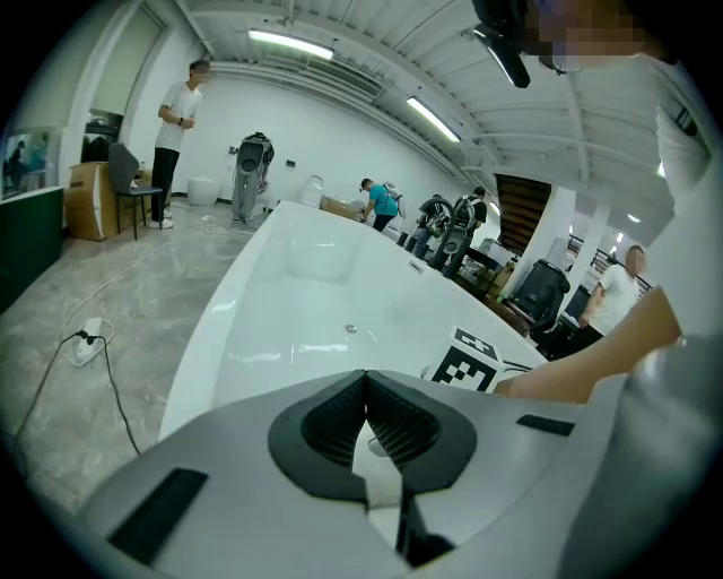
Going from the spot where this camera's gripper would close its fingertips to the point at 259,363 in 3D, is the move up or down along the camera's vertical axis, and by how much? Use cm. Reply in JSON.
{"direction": "down", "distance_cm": 20.1}

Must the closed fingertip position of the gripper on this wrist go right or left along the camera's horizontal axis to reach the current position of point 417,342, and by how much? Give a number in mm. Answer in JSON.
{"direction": "right", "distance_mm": 232}

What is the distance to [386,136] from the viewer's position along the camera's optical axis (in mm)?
2894

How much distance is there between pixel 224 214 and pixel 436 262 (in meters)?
2.889

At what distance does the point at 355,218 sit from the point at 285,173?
5.326 feet

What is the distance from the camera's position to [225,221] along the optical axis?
71.87 inches

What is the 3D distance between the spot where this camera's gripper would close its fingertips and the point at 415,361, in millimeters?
675

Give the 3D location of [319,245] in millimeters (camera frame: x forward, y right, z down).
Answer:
(1184, -309, -318)

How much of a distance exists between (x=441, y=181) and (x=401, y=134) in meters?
1.722

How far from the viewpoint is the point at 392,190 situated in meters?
2.804

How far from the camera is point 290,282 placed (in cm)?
104.7

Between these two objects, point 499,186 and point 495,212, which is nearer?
point 499,186

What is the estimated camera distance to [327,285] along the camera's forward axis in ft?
3.904

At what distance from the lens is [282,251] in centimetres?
106.8

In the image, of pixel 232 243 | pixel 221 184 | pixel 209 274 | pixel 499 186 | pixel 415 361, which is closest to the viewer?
pixel 415 361

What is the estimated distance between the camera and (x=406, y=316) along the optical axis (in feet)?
2.617

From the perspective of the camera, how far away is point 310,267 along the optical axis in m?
1.178

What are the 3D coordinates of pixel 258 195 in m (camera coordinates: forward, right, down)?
(2.354, -1.712, -1.569)

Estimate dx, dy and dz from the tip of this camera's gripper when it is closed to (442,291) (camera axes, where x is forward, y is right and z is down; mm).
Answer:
(559, 321, -50)

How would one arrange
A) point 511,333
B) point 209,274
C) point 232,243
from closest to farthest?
1. point 511,333
2. point 209,274
3. point 232,243

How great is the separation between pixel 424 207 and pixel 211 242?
178.1 cm

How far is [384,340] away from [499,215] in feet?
16.133

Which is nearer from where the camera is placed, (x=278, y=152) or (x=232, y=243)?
(x=232, y=243)

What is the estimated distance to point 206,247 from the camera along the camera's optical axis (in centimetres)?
117.9

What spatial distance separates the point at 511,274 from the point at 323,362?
3.598m

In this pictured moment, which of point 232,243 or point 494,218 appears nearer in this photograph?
point 232,243

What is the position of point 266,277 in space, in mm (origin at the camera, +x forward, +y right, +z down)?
(956, -582, -77)
